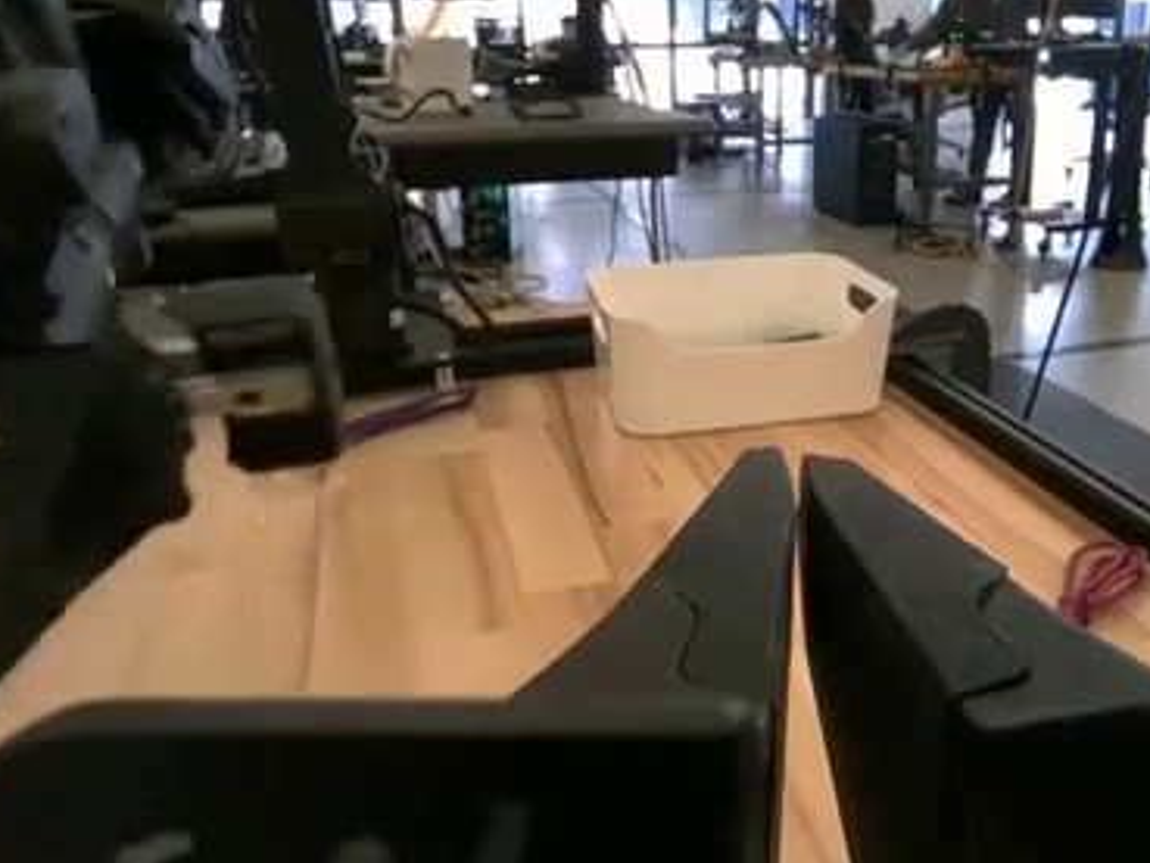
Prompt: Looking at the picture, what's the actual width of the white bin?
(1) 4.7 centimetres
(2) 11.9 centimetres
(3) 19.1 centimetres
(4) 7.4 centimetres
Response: 3

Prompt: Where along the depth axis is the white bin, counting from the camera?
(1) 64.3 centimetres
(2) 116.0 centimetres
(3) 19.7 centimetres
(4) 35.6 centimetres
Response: 1

